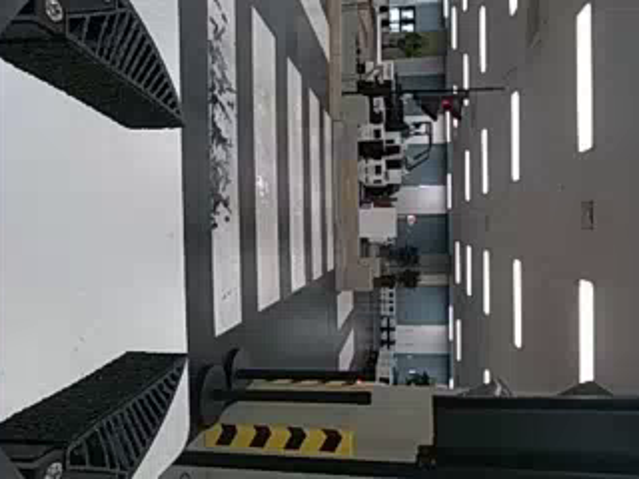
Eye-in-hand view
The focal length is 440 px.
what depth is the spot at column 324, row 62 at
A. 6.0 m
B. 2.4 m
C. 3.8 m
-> A
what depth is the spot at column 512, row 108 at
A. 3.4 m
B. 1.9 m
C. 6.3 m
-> C
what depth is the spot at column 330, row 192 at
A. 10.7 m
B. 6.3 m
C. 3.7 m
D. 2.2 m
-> B
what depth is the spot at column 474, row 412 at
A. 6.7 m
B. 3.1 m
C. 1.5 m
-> C
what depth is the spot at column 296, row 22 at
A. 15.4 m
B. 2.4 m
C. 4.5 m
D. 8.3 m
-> C
